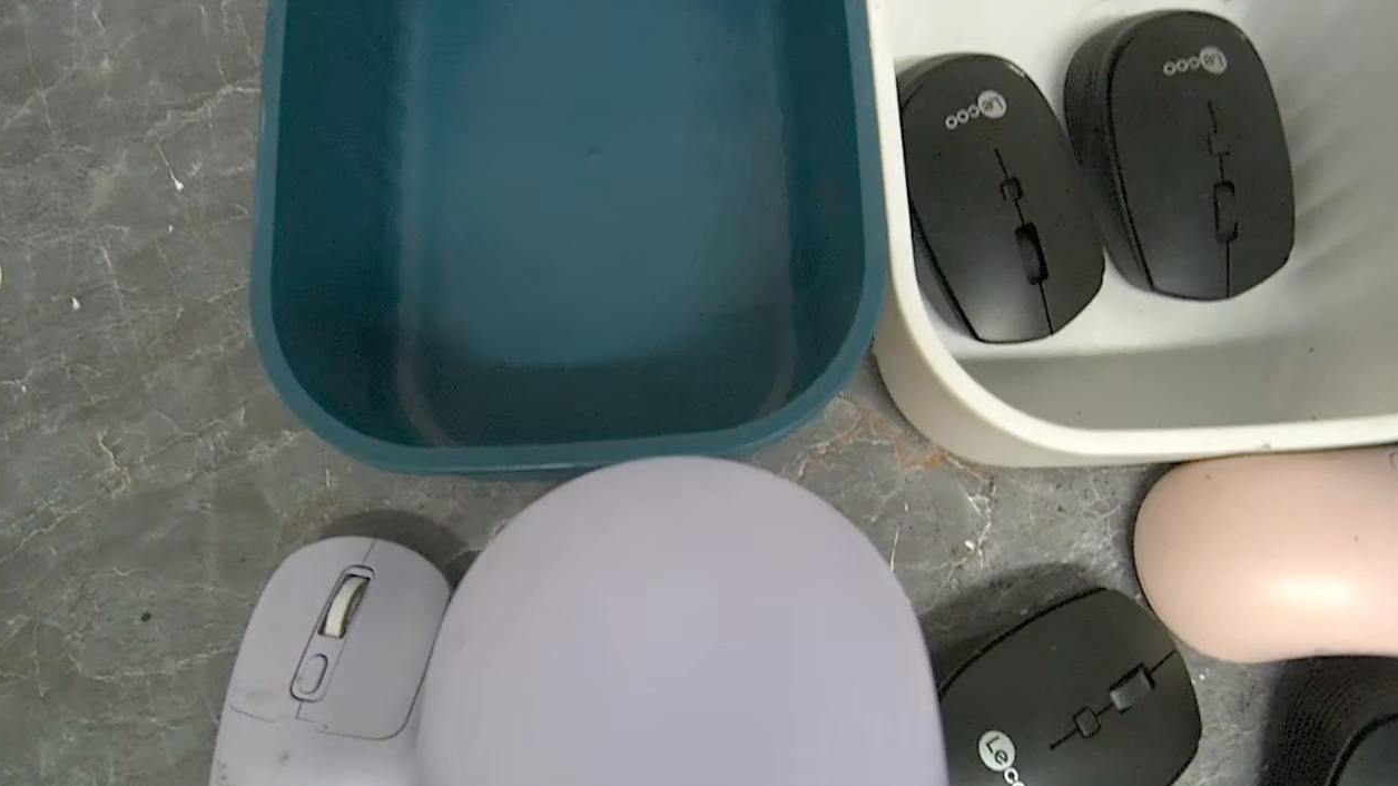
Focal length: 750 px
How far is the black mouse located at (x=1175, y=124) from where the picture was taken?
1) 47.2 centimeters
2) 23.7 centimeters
2) 23.7 centimeters

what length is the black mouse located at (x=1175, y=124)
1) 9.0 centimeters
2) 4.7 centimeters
1) 9.0 centimeters

